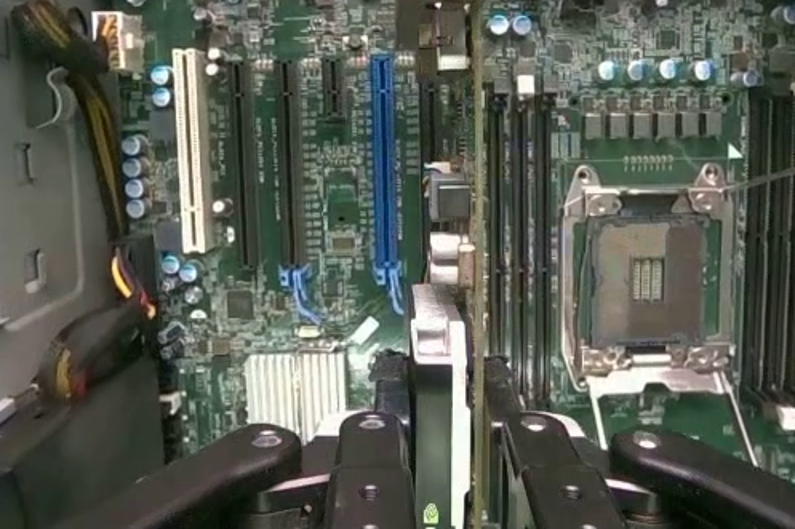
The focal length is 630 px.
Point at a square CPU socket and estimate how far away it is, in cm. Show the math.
Location: (648, 264)
Endpoints: (647, 219), (647, 346)
Span in the image = 346 - 219 = 127 px
Real span: about 5.7 cm
Distance = focal length * real span / span in the image = 630 * 5.7 / 127 = 28.3 cm
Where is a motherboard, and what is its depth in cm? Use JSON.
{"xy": [658, 77], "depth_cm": 26.9}
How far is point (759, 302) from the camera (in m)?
0.28
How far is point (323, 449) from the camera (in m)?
0.11
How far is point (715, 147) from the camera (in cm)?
27.6
